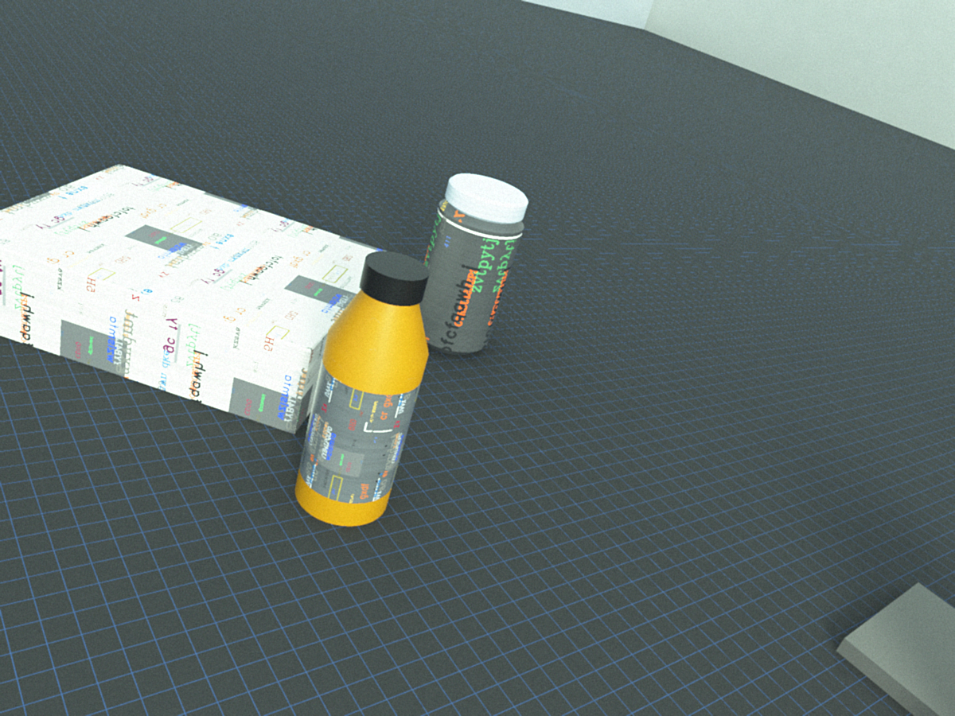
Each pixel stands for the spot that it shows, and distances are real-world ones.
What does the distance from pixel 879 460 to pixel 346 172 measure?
1.970 ft

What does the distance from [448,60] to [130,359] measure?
141.5 centimetres

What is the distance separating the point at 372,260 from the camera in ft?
1.229

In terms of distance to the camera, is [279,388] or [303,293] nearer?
[279,388]

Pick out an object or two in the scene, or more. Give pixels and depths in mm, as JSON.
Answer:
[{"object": "bottle", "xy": [365, 394], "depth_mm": 381}, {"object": "jar", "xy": [469, 261], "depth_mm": 567}]

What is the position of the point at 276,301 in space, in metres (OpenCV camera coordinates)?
(-0.118, -0.033, 0.485)

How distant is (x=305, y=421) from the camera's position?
1.600 ft

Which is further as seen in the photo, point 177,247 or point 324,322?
point 177,247

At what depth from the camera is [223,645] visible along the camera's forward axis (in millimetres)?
338

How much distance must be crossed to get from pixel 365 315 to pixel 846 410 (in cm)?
50.5

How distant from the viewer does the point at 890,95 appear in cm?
321.7

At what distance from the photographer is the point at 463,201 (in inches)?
21.86

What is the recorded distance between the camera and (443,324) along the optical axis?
0.591m

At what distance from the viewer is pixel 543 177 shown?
1.118 m

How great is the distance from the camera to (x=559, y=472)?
51.3 cm

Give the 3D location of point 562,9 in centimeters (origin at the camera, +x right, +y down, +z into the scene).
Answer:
(38.9, -159.7, 380.0)

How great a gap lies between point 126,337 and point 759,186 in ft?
4.109

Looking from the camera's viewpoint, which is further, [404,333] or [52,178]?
[52,178]
